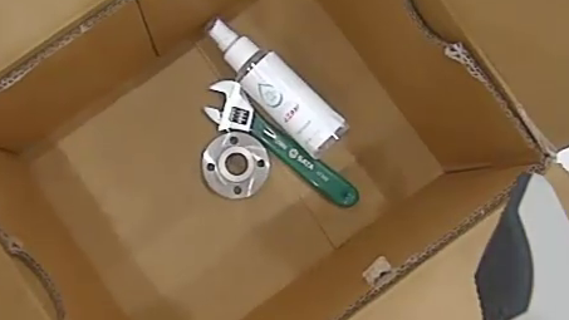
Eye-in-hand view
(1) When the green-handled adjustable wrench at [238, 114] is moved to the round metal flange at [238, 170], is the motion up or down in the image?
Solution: Down
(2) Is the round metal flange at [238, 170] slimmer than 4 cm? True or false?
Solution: False
